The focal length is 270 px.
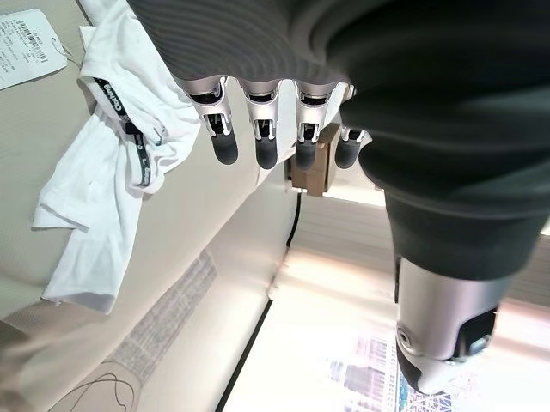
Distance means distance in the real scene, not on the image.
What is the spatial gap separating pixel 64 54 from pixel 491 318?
1.228 ft

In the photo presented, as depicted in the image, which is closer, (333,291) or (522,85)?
(522,85)

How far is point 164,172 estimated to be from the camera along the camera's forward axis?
0.39 metres

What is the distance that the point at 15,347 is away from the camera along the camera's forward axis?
361 mm

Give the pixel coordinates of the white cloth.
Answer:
(103, 181)

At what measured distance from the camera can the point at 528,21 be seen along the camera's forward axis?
1.47 inches

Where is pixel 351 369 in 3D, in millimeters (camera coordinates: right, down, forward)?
(557, 1168, 2161)

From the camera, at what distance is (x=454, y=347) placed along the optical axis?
7.4 cm

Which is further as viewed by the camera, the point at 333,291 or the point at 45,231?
the point at 333,291

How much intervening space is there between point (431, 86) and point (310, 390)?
94.96 inches

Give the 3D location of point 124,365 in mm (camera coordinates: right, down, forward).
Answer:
(-598, 538, 1024)

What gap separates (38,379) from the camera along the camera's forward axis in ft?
1.37

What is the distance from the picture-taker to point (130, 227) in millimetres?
363

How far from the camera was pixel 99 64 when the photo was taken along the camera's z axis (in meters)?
0.27

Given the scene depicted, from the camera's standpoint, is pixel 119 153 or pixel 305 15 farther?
pixel 119 153

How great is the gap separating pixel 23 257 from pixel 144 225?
13.5cm

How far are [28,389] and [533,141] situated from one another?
2.129ft

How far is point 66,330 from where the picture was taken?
37.3 centimetres
